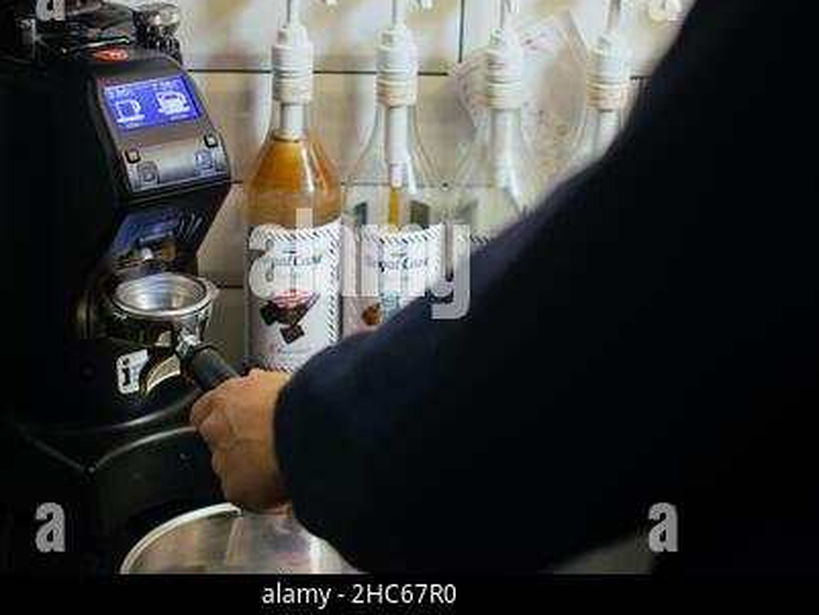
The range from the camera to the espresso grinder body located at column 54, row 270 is 1.55 m.
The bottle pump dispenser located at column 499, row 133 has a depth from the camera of 1.75 m.
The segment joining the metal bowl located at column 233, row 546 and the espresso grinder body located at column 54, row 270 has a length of 0.24 m.
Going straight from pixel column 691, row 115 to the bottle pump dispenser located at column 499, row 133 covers 0.63 m.
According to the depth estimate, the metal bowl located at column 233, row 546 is 1.59 m from the camera.
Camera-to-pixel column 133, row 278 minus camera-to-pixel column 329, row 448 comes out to 0.30 m.
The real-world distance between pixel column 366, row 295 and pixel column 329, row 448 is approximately 0.48 m.
